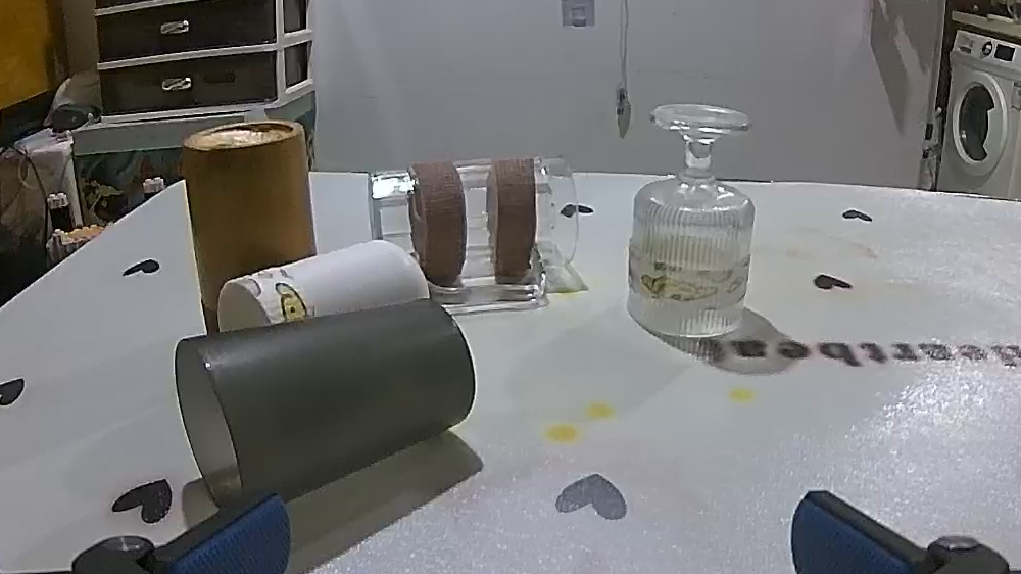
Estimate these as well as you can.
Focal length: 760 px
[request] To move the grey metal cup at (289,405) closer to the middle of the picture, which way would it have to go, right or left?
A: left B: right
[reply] B
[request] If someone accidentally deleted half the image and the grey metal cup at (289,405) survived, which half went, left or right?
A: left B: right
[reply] B
